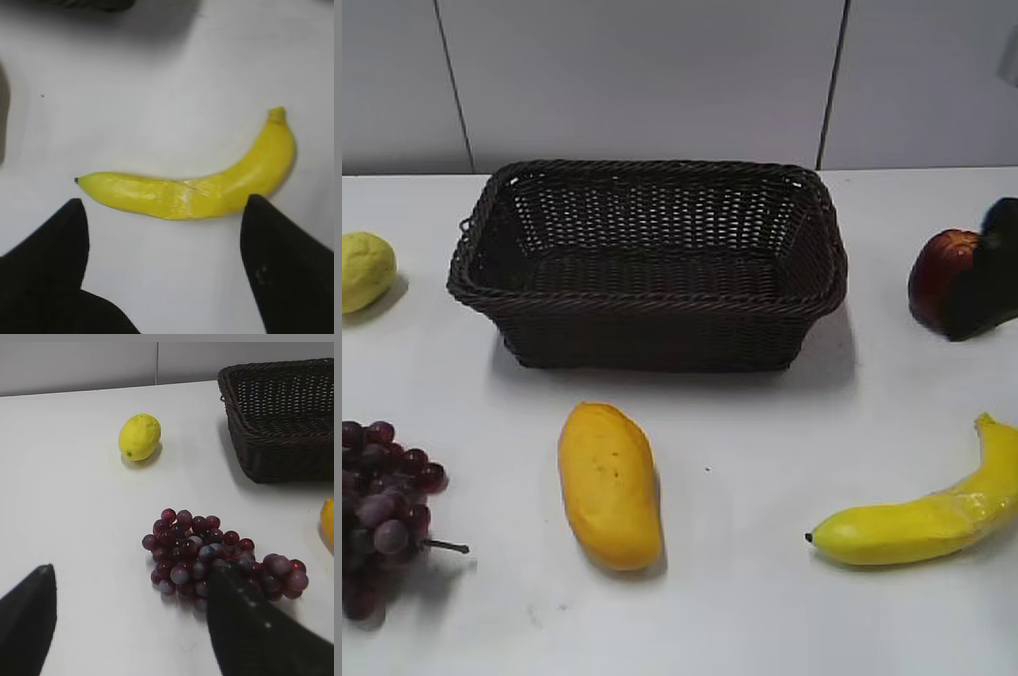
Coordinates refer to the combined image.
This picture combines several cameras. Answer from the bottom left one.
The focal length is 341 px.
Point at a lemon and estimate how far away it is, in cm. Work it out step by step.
Pixel: (141, 436)
Edge pixels: (137, 462), (143, 413)
Apparent size = sqrt((143 - 137)**2 + (462 - 413)**2) = 49 px
Physical size ~ 6.7 cm
Depth = focal length * physical size / apparent size = 341 * 6.7 / 49 = 46.6 cm
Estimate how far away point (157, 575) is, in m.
0.34
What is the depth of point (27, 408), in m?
0.62
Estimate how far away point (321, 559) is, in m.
0.36
